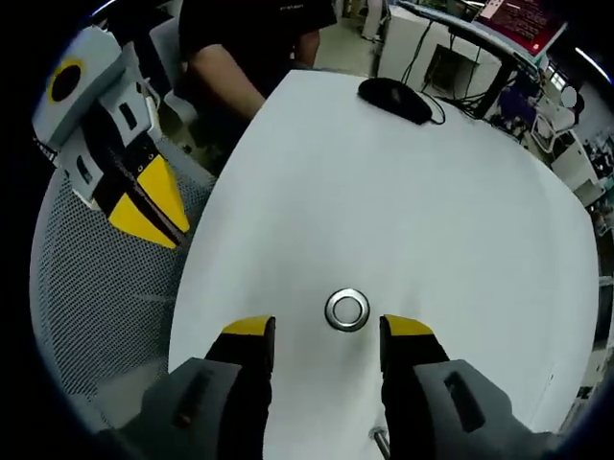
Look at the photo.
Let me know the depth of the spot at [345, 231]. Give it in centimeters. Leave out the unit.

17.8

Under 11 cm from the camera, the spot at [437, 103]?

no

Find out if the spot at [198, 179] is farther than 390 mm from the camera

no

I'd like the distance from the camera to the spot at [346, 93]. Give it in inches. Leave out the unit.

10.1

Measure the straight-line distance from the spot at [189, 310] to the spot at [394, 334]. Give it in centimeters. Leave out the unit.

17.3

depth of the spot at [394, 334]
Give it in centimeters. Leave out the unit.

8.0

